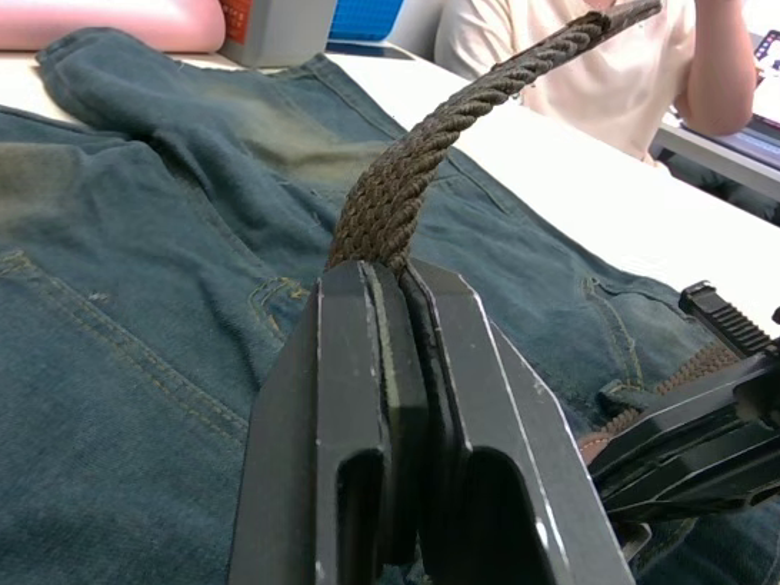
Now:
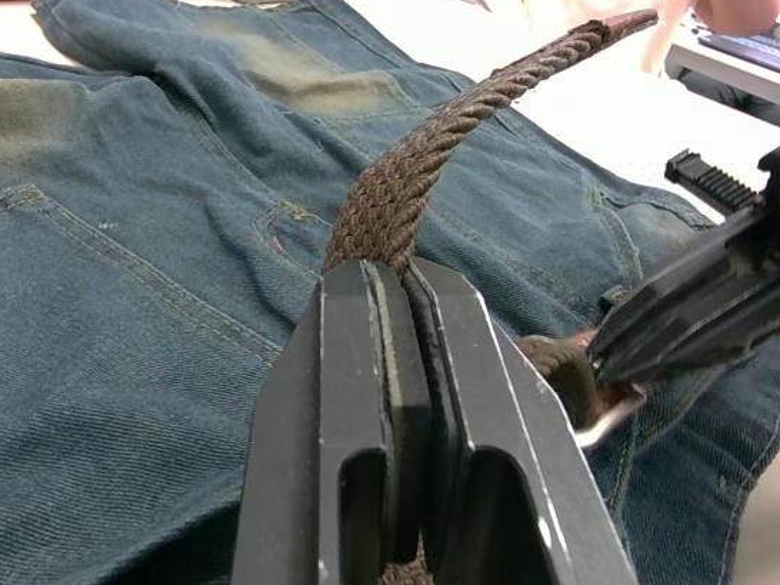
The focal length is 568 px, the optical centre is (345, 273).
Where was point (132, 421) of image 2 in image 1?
[112, 525]
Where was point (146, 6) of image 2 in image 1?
[149, 67]
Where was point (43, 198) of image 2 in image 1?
[29, 266]
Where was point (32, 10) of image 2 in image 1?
[35, 63]
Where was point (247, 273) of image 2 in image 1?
[241, 357]
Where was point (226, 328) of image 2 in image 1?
[216, 416]
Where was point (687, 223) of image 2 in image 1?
[678, 317]
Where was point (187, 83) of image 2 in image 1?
[186, 151]
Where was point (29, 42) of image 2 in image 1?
[29, 95]
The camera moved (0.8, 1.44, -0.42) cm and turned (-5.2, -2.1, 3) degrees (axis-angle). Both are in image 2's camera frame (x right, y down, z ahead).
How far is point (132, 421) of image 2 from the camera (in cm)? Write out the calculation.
In image 1: (112, 525)
Lens distortion: small
Corrected for the turn = (112, 525) rotated by (5.2, 2.1, -3) degrees = (155, 473)
Parallax in y = 473 - 421 = 52 px
Pixels from centre = 473 - 273 = 200 px
Depth = (focal length × move down - pixels from centre × move ahead) / parallax = (568 × 1.44 - 200 × (-0.42)) / 52 = (817.92 - (-84)) / 52 = 901.92 / 52 = 17.3 cm
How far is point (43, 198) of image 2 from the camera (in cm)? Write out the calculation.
In image 1: (29, 266)
Lens distortion: small
Corrected for the turn = (29, 266) rotated by (5.2, 2.1, -3) degrees = (53, 231)
Parallax in y = 231 - 198 = 33 px
Pixels from centre = 231 - 273 = -42 px
Depth = (focal length × move down - pixels from centre × move ahead) / parallax = (568 × 1.44 - (-42) × (-0.42)) / 33 = (817.92 - 17.64) / 33 = 800.28 / 33 = 24.3 cm
